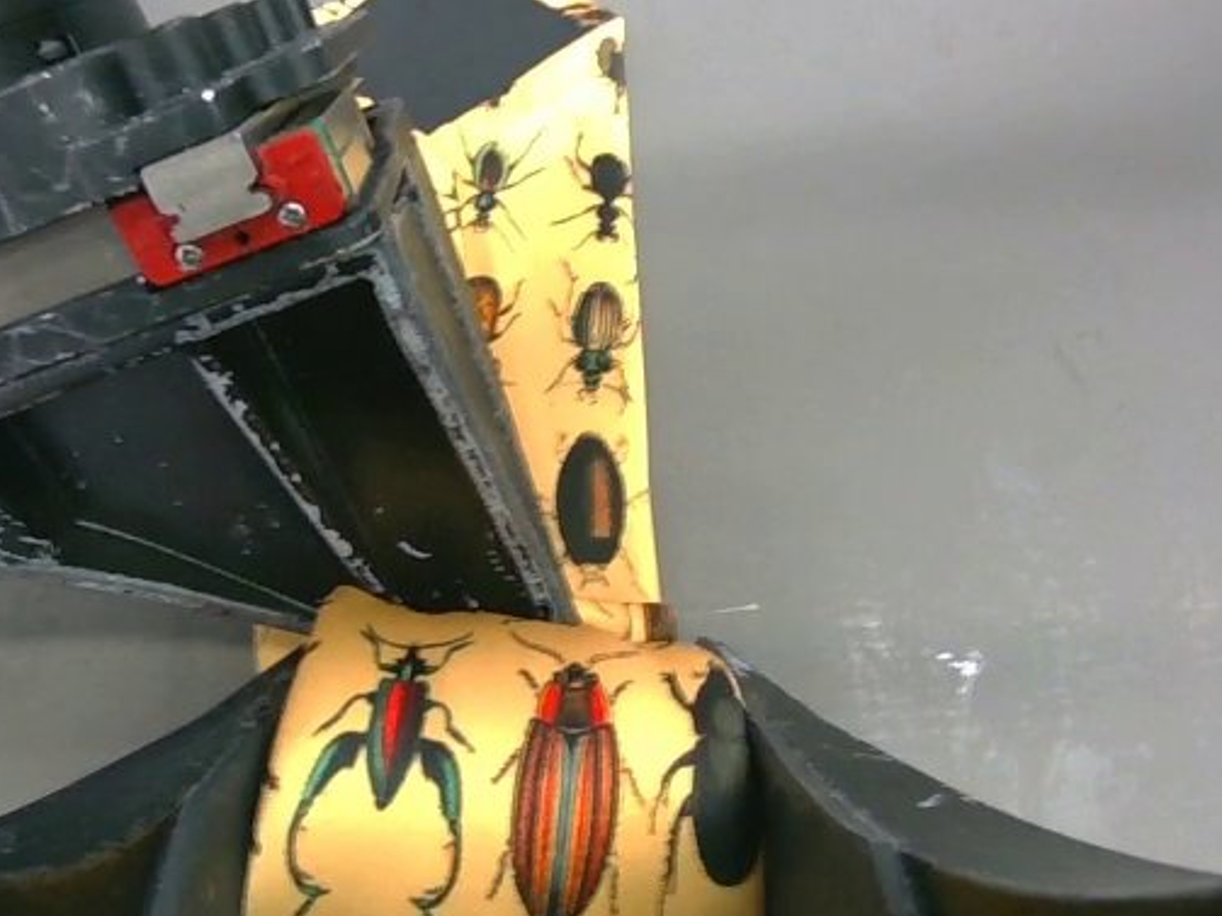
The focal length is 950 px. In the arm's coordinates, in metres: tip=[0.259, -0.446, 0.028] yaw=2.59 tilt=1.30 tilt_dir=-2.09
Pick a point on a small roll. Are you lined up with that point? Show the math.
Small roll: pixel (506, 885)
Going straight down, the gripper lands at: (511, 667)
Gap right in the picture ≈ 0.005 m
Gap up in the picture ≈ -0.035 m
Picture right, in the arm's axes = (cos(yaw), sin(yaw)) = (cos(2.59), sin(2.59)) = (-0.852, 0.524)
Picture up, in the arm's axes = (-sin(yaw), cos(yaw)) = (-0.524, -0.852)
Move = gap right * picture right + gap up * picture up = 0.005 * (-0.852, 0.524) + (-0.035) * (-0.524, -0.852) = (0.014, 0.032) m
Goal = tip + move = (0.259, -0.446) + (0.014, 0.032) = (0.273, -0.414) m
Length of the move = sqrt(0.014^2 + 0.032^2) = 0.035 m
Lined up (within 0.02 m)? 0.035 >= 0.02, so no
